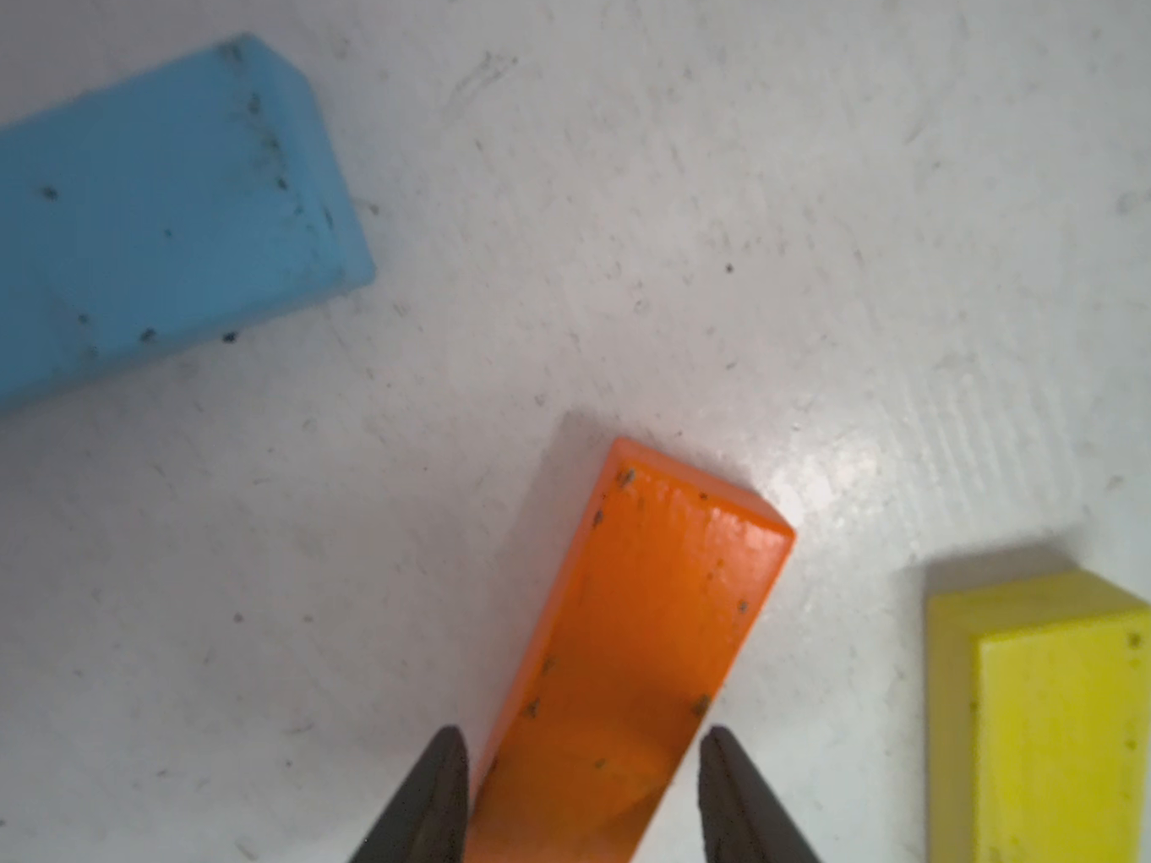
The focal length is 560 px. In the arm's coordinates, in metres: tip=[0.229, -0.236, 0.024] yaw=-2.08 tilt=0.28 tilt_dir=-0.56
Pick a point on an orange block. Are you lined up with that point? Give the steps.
Orange block: at (652, 625)
Where the gripper would land: (558, 742)
Error right in the picture: about 0.014 m
Error up in the picture: about 0.022 m
Picture right, in the arm's axes = (cos(yaw), sin(yaw)) = (cos(-2.08), sin(-2.08)) = (-0.487, -0.873)
Picture up, in the arm's axes = (-sin(yaw), cos(yaw)) = (0.873, -0.487)
Move = error right * picture right + error up * picture up = 0.014 * (-0.487, -0.873) + 0.022 * (0.873, -0.487) = (0.012, -0.023) m
Goal = tip + move = (0.229, -0.236) + (0.012, -0.023) = (0.241, -0.259) m
Length of the move = sqrt(0.012^2 + (-0.023)^2) = 0.026 m
Lined up (within 0.02 m)? 0.026 >= 0.02, so no
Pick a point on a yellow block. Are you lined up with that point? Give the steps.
Yellow block: at (1048, 739)
Where the gripper would land: (558, 742)
Error right in the picture: about 0.079 m
Error up in the picture: about 0.003 m
Picture right, in the arm's axes = (cos(yaw), sin(yaw)) = (cos(-2.08), sin(-2.08)) = (-0.487, -0.873)
Picture up, in the arm's axes = (-sin(yaw), cos(yaw)) = (0.873, -0.487)
Move = error right * picture right + error up * picture up = 0.079 * (-0.487, -0.873) + 0.003 * (0.873, -0.487) = (-0.036, -0.070) m
Goal = tip + move = (0.229, -0.236) + (-0.036, -0.070) = (0.193, -0.306) m
Length of the move = sqrt((-0.036)^2 + (-0.070)^2) = 0.079 m
Lined up (within 0.02 m)? 0.079 >= 0.02, so no
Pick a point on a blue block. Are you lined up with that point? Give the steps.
Blue block: at (30, 249)
Where the gripper would land: (558, 742)
Error right in the picture: about -0.069 m
Error up in the picture: about 0.074 m
Picture right, in the arm's axes = (cos(yaw), sin(yaw)) = (cos(-2.08), sin(-2.08)) = (-0.487, -0.873)
Picture up, in the arm's axes = (-sin(yaw), cos(yaw)) = (0.873, -0.487)
Move = error right * picture right + error up * picture up = -0.069 * (-0.487, -0.873) + 0.074 * (0.873, -0.487) = (0.098, 0.024) m
Goal = tip + move = (0.229, -0.236) + (0.098, 0.024) = (0.327, -0.212) m
Length of the move = sqrt(0.098^2 + 0.024^2) = 0.101 m
Lined up (within 0.02 m)? 0.101 >= 0.02, so no
